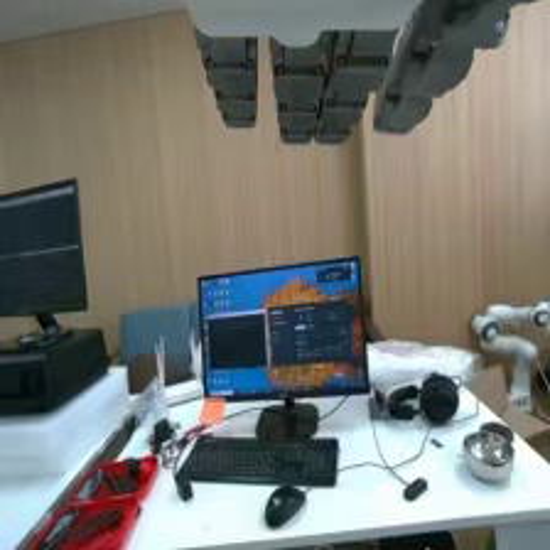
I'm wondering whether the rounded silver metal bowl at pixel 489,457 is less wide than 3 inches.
No
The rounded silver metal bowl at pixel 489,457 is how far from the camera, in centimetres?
80.5 centimetres
